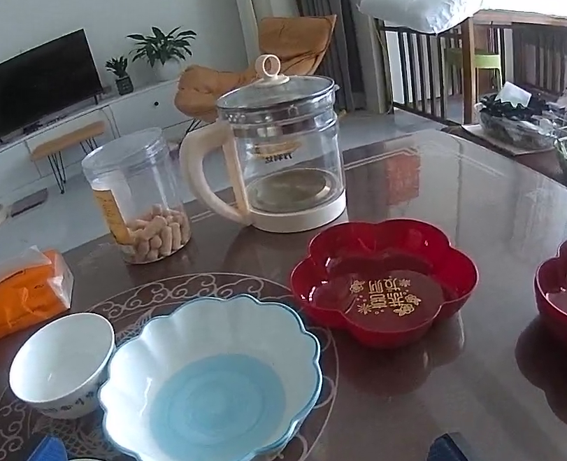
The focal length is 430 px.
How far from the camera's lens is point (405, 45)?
229.8 cm

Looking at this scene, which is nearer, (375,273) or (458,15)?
(375,273)

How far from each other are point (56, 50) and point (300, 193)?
2.692 m

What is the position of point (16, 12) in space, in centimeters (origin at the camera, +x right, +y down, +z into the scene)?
(-171.8, -158.8, 224.8)

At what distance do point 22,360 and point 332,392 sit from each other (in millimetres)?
296

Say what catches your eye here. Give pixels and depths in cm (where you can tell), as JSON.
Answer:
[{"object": "small white bowl", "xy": [63, 366], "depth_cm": 36.9}, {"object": "orange tissue pack", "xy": [18, 296], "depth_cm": 47.1}, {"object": "blue-and-white scalloped bowl", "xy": [210, 387], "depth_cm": 35.0}, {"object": "glass kettle", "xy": [284, 146]}]

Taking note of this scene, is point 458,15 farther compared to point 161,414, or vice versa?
point 458,15

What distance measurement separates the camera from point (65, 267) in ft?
1.764

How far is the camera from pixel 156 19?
2676mm

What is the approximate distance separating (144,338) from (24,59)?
285.9cm

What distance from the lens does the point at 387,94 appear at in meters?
2.563

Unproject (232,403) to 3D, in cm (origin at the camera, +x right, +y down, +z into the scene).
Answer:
(-4.1, 14.2, 33.2)

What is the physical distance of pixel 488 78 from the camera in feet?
7.275

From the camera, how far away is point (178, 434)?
31.0 cm

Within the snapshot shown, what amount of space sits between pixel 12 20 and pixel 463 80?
277.4 cm

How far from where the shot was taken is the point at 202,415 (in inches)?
12.79

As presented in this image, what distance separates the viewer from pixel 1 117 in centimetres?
242.9

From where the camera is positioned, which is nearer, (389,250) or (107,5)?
(389,250)
